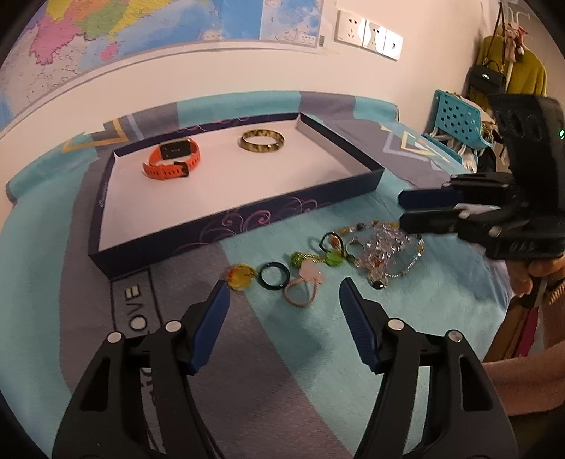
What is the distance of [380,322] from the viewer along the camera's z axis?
0.077 metres

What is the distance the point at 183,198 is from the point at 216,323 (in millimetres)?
145

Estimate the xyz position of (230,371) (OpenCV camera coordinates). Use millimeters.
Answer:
(-32, 87, 107)

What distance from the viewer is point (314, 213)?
208mm

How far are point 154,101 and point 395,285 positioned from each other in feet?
1.455

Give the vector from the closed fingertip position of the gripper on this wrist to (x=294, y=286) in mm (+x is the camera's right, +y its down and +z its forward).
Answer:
(8, 8, 23)

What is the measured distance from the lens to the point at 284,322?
0.134 metres

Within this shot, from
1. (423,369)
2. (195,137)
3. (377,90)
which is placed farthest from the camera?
(377,90)

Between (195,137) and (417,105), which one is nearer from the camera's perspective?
(195,137)

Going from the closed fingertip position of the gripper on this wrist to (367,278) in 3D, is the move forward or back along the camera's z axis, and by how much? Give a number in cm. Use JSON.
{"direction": "forward", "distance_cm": 3.2}

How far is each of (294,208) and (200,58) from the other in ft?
1.096

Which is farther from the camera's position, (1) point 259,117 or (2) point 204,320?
(1) point 259,117

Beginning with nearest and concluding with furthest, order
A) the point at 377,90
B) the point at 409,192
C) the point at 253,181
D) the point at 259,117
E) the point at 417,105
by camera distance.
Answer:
the point at 409,192
the point at 253,181
the point at 259,117
the point at 377,90
the point at 417,105

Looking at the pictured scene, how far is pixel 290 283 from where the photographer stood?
0.153 metres

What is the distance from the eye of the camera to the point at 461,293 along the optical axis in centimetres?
15.3

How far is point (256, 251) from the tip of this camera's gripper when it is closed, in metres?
0.048

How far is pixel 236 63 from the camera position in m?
0.315

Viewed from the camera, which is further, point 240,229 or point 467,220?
point 240,229

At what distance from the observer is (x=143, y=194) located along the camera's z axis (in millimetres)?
199

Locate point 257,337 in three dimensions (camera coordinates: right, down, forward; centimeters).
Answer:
(-1.7, 7.0, 12.5)

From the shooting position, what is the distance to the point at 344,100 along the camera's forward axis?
46.0cm

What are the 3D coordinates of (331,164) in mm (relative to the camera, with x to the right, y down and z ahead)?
(63, -84, 275)

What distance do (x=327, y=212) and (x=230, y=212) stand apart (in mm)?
99

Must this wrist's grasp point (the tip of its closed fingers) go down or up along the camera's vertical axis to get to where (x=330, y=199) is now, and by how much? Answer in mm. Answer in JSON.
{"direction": "up", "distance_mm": 62}

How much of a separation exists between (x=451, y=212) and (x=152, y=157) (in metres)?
0.307

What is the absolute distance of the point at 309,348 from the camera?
0.123 meters

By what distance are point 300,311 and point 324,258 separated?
5.0 cm
